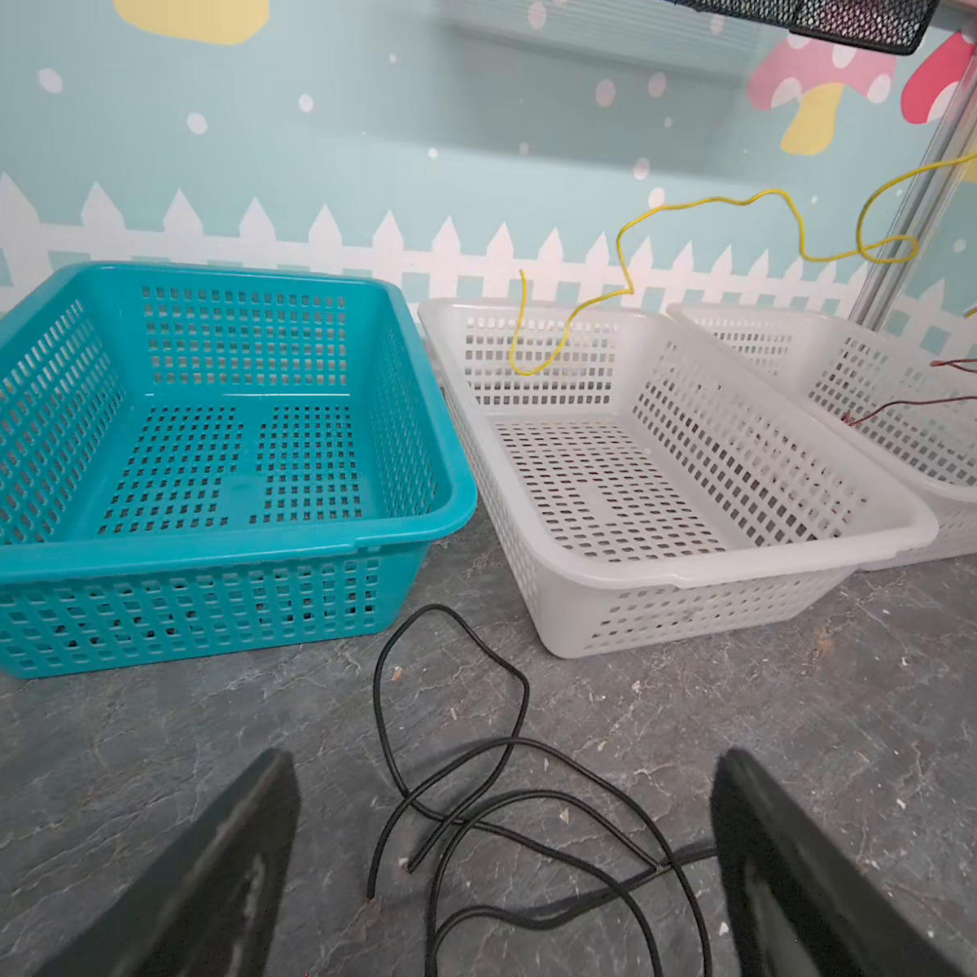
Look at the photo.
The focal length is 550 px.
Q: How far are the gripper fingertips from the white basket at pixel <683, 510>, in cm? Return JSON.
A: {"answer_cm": 40.6}
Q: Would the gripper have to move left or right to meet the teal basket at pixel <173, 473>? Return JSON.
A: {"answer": "left"}
